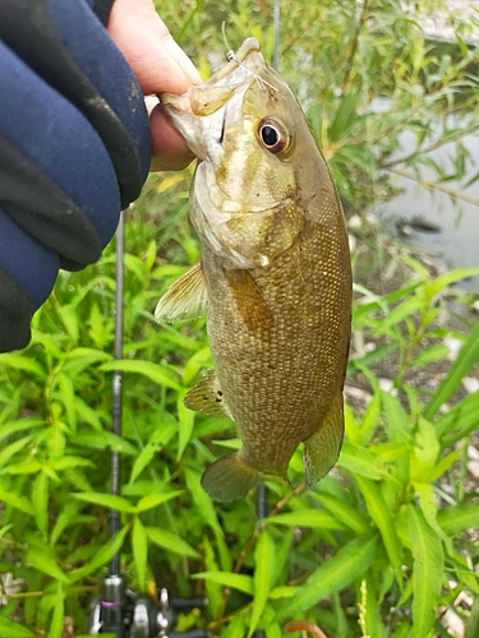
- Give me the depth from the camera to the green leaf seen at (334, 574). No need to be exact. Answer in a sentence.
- It's about 59 centimeters away.
